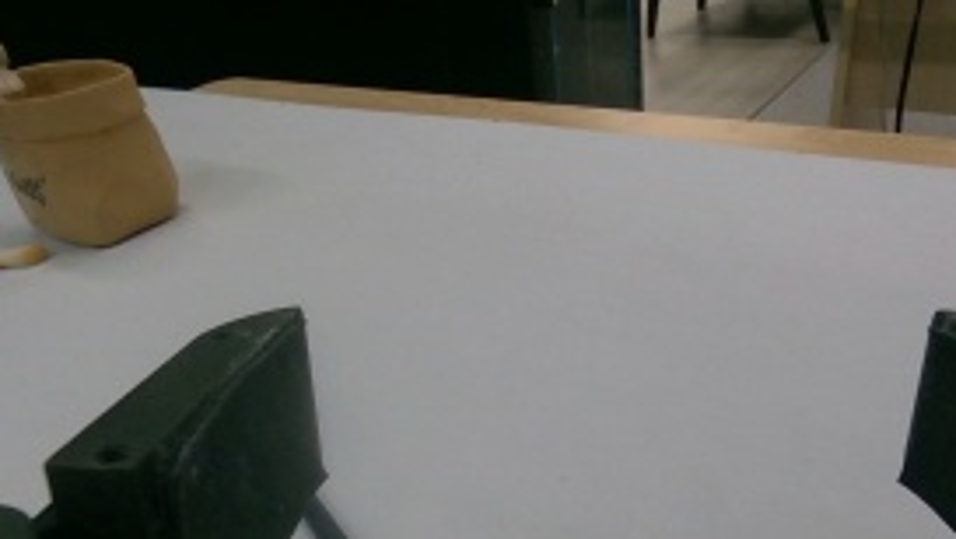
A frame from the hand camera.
What would you say the width of the tan cup is?
[A] 0.05 metres [B] 0.07 metres
Answer: B
